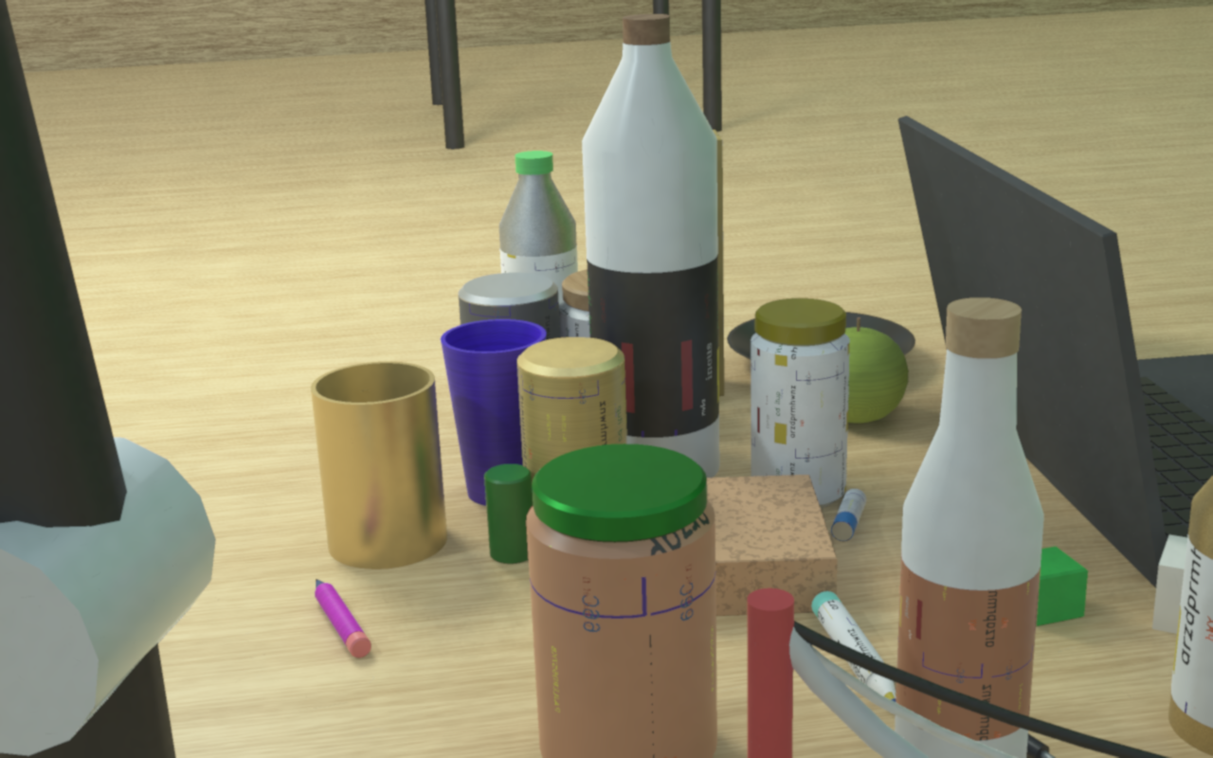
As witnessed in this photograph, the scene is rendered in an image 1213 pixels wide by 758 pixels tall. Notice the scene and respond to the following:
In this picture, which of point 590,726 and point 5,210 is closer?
point 5,210

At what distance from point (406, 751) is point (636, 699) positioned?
0.446ft

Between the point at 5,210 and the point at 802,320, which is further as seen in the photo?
the point at 802,320

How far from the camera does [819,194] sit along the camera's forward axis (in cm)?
180.5

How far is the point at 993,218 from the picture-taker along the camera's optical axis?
949 mm

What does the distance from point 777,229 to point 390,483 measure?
2.788ft

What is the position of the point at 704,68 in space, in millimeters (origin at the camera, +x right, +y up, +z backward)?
(142, 450, -2167)

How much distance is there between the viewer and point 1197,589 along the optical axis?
2.289 ft

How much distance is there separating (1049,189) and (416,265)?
0.770 meters

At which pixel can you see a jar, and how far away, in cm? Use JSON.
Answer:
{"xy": [624, 604], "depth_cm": 65.5}

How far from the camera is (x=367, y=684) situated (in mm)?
797

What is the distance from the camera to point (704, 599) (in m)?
0.677

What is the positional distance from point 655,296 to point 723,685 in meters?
0.283

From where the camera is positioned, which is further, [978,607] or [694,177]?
[694,177]

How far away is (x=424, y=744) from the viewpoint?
743mm

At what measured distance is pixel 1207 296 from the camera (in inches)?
54.30

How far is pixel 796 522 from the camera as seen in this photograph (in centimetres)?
88.3

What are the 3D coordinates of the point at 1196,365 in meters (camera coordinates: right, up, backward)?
(0.464, 0.011, -1.175)

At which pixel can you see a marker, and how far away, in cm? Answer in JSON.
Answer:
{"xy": [342, 620], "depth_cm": 83.9}
